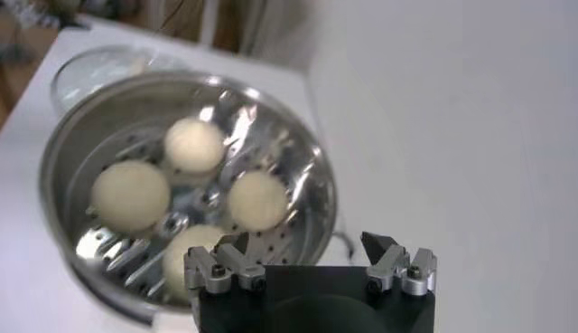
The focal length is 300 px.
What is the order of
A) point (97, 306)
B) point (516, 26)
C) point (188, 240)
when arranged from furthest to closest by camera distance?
point (97, 306), point (516, 26), point (188, 240)

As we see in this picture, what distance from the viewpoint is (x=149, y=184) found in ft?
1.021

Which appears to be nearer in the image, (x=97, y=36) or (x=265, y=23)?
(x=97, y=36)

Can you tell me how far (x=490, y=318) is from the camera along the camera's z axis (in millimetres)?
323

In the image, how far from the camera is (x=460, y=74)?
1.312 feet

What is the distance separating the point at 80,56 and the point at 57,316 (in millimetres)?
517

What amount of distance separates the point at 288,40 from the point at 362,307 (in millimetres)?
1107

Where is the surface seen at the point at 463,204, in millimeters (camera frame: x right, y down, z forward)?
(214, 43, 371)

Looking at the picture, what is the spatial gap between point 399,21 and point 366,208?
1.121 feet

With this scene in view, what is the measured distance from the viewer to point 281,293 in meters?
0.145

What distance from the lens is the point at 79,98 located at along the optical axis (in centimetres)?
57.7

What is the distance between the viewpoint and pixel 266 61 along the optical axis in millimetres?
1332

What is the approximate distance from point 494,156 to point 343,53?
18.16 inches

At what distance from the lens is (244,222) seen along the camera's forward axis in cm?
36.1

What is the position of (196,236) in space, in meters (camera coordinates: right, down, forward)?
(-0.098, 0.068, 0.306)

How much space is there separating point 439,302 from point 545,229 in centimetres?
15.8

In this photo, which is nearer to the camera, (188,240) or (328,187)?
(188,240)

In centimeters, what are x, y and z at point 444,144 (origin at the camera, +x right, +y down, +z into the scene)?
(21.0, -3.5, 41.1)

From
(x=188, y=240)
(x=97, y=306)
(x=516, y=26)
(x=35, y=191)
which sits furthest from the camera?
(x=35, y=191)

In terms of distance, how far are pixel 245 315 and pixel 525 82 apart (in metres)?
0.368

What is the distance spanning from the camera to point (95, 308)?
0.389m

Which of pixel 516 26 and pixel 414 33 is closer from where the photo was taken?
pixel 516 26

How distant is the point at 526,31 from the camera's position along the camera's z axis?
32.8 centimetres
